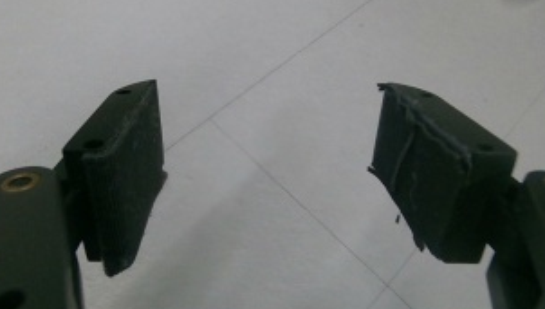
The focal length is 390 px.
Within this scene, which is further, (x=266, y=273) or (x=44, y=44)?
(x=44, y=44)

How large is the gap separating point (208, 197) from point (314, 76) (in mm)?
76

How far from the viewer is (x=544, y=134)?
0.585ft

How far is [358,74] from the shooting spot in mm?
184

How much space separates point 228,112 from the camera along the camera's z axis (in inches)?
6.54

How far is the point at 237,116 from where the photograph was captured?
0.166 m

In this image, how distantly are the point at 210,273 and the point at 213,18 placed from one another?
0.405ft

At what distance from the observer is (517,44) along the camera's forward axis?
8.04 inches

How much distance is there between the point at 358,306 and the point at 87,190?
9.8 cm

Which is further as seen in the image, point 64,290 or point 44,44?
point 44,44

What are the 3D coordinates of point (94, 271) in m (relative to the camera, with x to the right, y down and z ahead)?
(-0.060, 0.040, 0.129)

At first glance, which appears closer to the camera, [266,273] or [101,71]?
[266,273]

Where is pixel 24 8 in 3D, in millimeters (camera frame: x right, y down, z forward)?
(-123, -73, 183)

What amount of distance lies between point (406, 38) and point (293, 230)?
11.7cm

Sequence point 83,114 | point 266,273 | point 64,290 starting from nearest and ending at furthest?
1. point 64,290
2. point 266,273
3. point 83,114

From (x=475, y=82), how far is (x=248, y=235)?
13.0 cm

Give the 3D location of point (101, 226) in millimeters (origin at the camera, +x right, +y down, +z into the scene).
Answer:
(-36, 15, 80)

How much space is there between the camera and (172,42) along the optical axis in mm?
182

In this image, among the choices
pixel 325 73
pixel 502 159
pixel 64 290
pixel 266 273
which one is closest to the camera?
pixel 64 290

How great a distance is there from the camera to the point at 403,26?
203 mm

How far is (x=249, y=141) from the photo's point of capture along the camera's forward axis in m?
0.161

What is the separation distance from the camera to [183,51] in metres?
0.180

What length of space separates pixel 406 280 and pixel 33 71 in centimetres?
17.5
